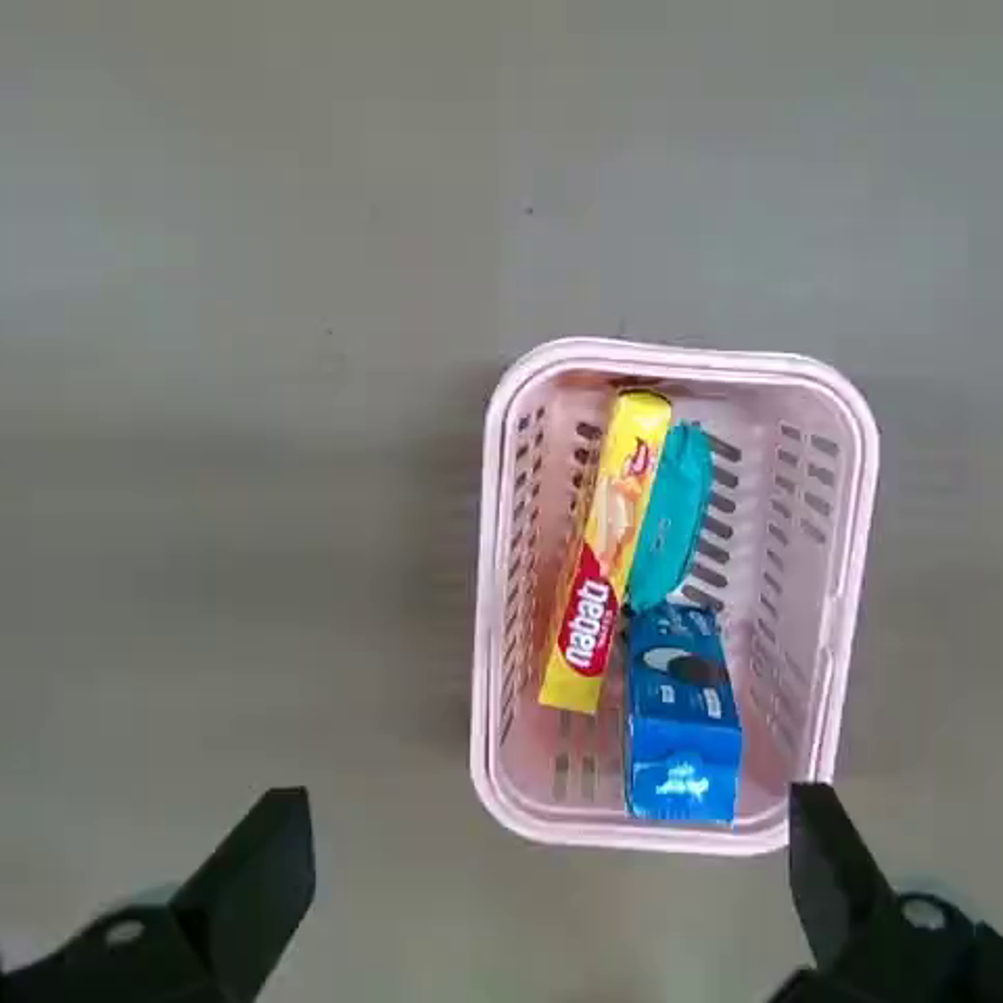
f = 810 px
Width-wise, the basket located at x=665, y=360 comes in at 200mm.
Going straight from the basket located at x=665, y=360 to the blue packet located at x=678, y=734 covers 189mm.
